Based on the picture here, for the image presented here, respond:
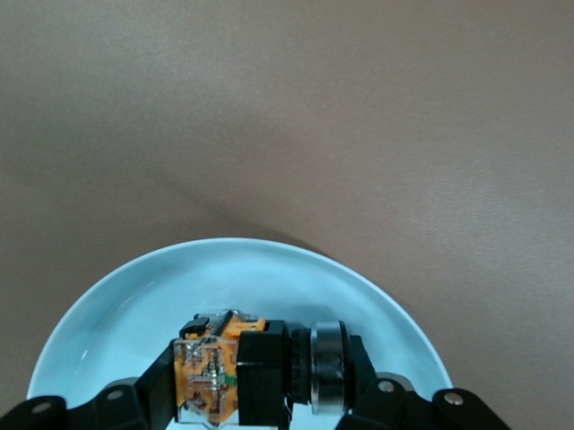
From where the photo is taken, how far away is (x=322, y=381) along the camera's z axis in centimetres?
12.4

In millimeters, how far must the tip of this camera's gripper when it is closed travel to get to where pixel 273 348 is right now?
40

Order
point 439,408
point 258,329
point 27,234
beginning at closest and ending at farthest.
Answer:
point 439,408, point 258,329, point 27,234

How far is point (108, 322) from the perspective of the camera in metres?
0.16

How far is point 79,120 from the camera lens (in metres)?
0.15

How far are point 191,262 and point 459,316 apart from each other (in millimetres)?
119

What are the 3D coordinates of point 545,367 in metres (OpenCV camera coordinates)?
(0.113, 0.066, 0.152)

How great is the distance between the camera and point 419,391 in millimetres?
148

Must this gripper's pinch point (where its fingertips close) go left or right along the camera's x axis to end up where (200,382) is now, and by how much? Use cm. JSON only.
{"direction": "left", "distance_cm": 2.3}

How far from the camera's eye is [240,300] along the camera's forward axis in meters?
0.15

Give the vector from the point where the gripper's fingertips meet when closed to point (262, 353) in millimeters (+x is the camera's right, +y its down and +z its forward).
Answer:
(0, -13, -38)

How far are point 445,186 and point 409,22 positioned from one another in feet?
0.23

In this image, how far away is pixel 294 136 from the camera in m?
0.15

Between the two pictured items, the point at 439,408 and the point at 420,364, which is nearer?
the point at 439,408

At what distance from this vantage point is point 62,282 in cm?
16.1

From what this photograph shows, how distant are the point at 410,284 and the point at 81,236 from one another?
0.491 ft

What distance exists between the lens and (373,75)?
0.14m

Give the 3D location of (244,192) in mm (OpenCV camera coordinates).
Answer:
(-20, -12, 151)

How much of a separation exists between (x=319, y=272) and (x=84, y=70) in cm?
13.4

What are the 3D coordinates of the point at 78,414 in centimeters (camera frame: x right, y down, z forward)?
(-6.6, 6.1, 10.8)

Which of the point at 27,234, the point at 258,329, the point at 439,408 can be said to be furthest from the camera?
the point at 27,234

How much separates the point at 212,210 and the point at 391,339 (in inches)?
3.75

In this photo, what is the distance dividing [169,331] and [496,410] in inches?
5.99

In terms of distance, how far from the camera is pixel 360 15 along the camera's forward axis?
0.14 meters

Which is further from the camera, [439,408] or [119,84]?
[119,84]
